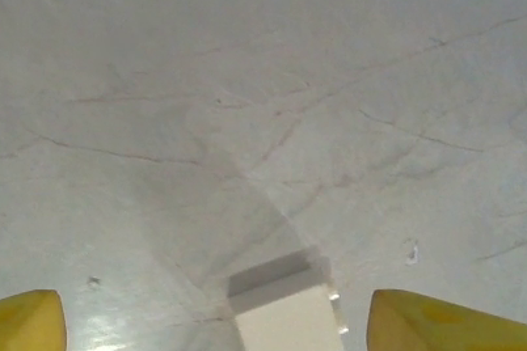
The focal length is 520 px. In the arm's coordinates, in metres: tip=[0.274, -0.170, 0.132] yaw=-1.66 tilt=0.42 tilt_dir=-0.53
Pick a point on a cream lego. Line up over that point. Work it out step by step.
Cream lego: pixel (287, 332)
Going straight down, the gripper lands at: (160, 191)
Offset right in the image ≈ 0.048 m
Offset up in the image ≈ -0.056 m
Image right, in the arm's axes = (cos(yaw), sin(yaw)) = (cos(-1.66), sin(-1.66)) = (-0.089, -0.996)
Image up, in the arm's axes = (-sin(yaw), cos(yaw)) = (0.996, -0.089)
Move = offset right × image right + offset up × image up = 0.048 × (-0.089, -0.996) + (-0.056) × (0.996, -0.089) = (-0.060, -0.043) m
New position = tip + move = (0.274, -0.170) + (-0.060, -0.043) = (0.214, -0.213) m
Distance to move = √((-0.060)² + (-0.043)²) = 0.074 m
Lined up before moving (within 0.02 m)? 0.074 ≥ 0.02, so no
